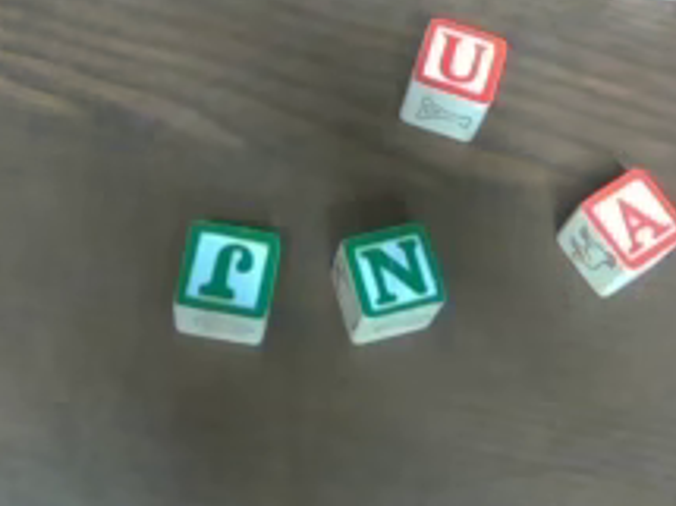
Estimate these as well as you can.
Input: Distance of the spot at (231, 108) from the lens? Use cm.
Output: approximately 39 cm
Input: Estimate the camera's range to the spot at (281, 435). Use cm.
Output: approximately 35 cm
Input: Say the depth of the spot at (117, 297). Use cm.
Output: approximately 36 cm
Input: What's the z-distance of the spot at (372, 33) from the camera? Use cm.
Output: approximately 41 cm
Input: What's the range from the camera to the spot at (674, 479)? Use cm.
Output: approximately 36 cm
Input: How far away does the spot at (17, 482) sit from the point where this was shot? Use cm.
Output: approximately 33 cm
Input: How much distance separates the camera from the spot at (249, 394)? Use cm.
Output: approximately 35 cm
